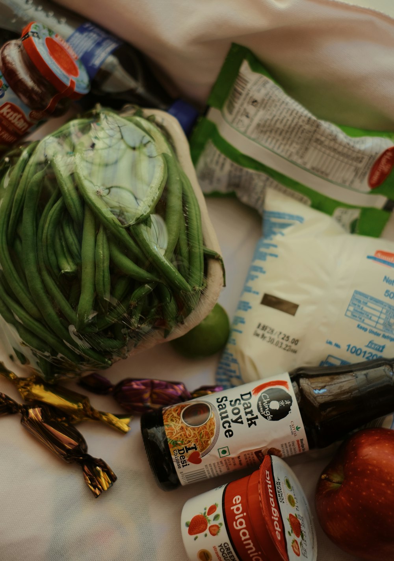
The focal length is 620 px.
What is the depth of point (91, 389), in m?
0.45
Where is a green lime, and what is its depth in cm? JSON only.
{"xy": [205, 335], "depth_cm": 44.1}
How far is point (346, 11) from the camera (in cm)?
42.3
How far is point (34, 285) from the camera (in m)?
0.37
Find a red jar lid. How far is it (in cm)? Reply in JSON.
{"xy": [55, 60], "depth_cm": 39.4}
